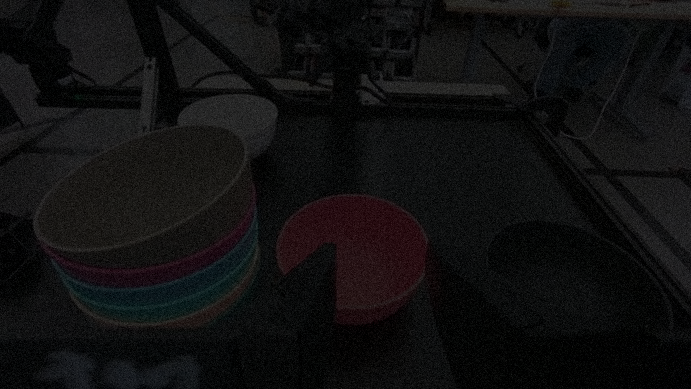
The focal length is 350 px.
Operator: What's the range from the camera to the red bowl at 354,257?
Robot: 39.5 cm
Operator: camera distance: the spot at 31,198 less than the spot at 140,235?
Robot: no
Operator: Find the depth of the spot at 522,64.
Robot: 337.4 cm
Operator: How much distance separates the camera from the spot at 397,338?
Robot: 34.3 cm
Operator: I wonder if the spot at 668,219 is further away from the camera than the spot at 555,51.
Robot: no
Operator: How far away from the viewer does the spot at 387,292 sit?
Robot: 34.8 cm
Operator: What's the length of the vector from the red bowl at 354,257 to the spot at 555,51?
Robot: 270.6 cm
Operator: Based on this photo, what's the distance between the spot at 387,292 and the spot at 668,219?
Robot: 217.4 cm
